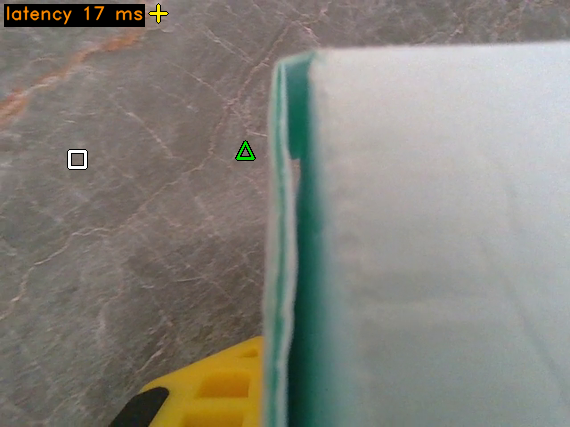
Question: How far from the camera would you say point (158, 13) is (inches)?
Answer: approx. 5.2 inches

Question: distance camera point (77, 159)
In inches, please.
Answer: approx. 4.5 inches

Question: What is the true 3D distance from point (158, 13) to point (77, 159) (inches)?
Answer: approx. 2.5 inches

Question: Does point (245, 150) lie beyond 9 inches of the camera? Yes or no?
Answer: no

